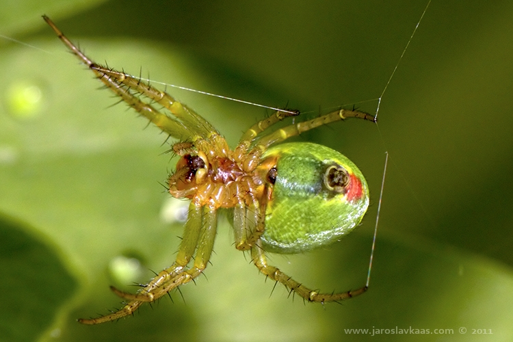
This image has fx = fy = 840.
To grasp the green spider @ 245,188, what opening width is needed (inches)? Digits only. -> 0.3
